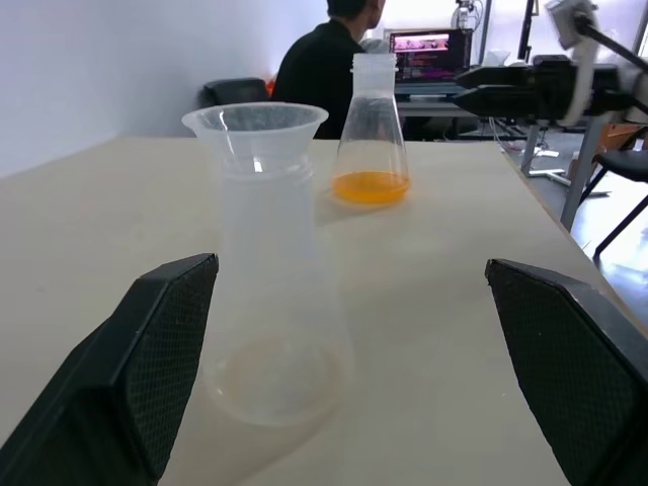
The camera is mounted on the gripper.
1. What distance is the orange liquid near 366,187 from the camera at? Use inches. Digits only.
17.5
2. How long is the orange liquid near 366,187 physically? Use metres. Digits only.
0.086
